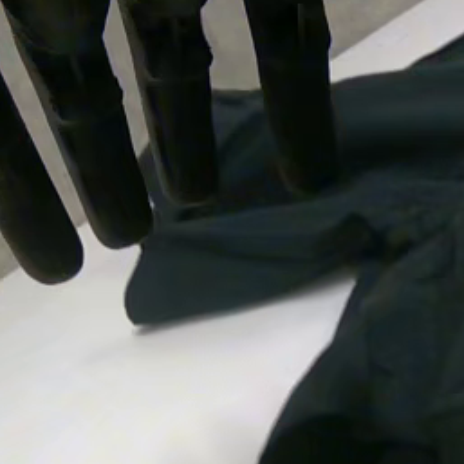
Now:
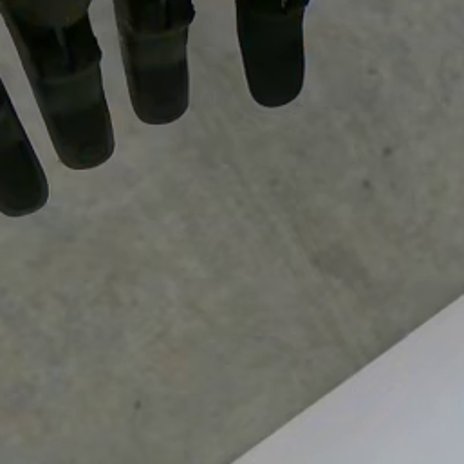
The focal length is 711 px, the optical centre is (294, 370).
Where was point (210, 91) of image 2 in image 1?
out of view
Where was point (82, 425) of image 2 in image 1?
out of view
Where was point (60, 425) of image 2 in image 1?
out of view
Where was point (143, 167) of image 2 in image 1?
out of view
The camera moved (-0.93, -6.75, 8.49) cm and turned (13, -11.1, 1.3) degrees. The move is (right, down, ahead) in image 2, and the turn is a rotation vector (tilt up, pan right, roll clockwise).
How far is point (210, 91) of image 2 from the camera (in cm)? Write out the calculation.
Same point in image 1: out of view, so can't triangulate
Estimated depth ≈ 65.6 cm
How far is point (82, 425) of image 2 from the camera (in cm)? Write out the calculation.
Same point in image 1: out of view, so can't triangulate
Estimated depth ≈ 66.0 cm
